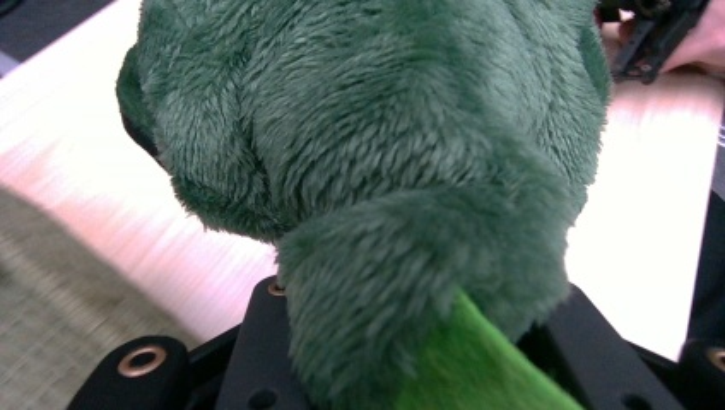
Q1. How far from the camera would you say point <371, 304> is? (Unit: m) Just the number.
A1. 0.061

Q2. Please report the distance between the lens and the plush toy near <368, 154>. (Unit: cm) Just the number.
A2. 6.8

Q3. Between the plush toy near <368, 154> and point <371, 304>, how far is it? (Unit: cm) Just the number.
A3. 2.7

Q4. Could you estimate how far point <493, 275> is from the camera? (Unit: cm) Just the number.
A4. 6.5

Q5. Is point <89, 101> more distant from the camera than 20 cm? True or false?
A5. true

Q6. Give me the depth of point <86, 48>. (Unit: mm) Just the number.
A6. 362

